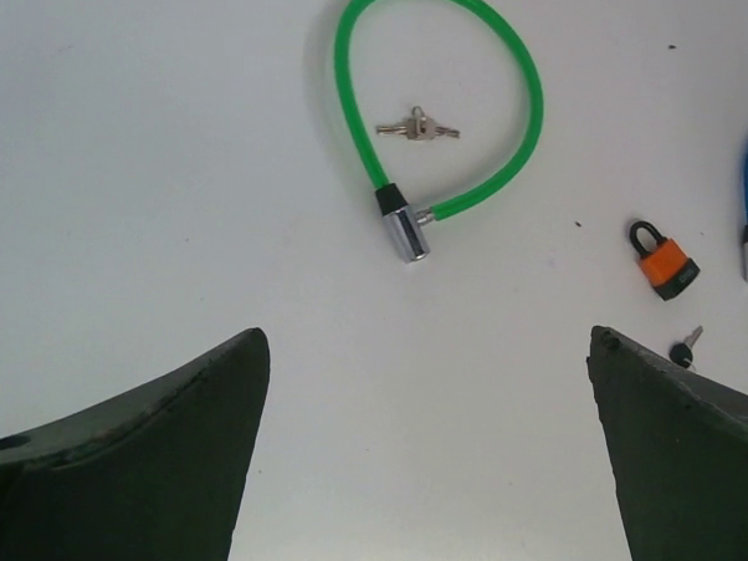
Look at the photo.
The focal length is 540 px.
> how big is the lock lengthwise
Looks like 7.3 centimetres.
